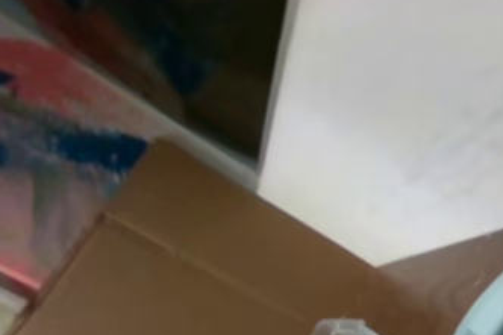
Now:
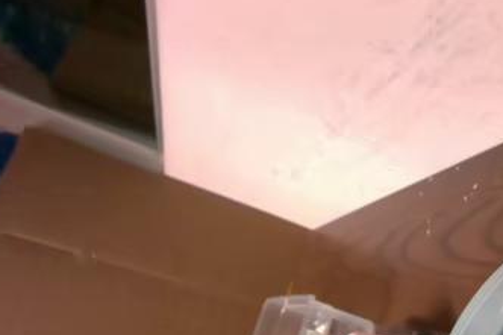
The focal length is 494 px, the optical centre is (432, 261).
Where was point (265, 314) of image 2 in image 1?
[317, 334]
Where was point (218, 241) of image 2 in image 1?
[290, 262]
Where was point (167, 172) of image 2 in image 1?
[259, 192]
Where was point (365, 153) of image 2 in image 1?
[435, 203]
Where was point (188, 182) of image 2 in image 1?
[275, 205]
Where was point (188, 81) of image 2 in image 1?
[297, 118]
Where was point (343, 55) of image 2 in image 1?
[430, 116]
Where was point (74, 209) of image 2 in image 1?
[177, 212]
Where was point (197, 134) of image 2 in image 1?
[294, 163]
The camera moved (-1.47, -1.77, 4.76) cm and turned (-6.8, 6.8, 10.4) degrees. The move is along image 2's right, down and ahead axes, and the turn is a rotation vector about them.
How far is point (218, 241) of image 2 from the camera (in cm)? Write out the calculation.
Same point in image 1: (290, 262)
Lens distortion: small
Without the rotation = (290, 262) rotated by (6.8, -6.8, -10.4) degrees = (221, 235)
Disparity in y = 235 - 241 = -6 px, too small to triangulate
Depth ≈ 114.5 cm
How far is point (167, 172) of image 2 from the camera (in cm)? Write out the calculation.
Same point in image 1: (259, 192)
Lens distortion: small
Without the rotation = (259, 192) rotated by (6.8, -6.8, -10.4) degrees = (170, 167)
Disparity in y = 167 - 172 = -5 px, too small to triangulate
Depth ≈ 108.0 cm
